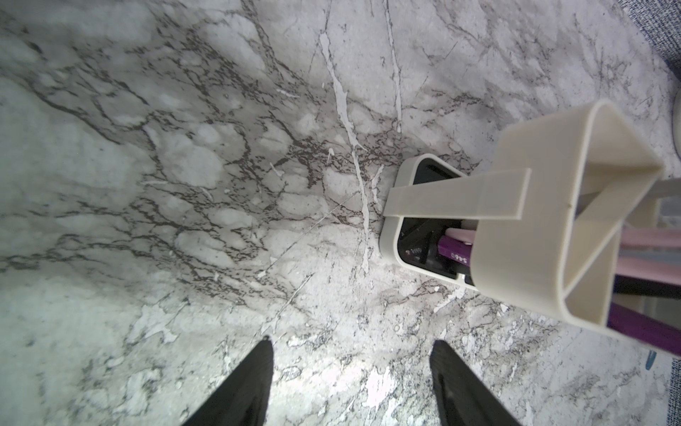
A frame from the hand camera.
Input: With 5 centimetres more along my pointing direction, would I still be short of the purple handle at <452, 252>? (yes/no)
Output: yes
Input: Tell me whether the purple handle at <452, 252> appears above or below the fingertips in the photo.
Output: above
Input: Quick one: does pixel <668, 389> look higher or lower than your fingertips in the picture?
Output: lower
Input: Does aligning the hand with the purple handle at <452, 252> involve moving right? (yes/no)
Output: yes
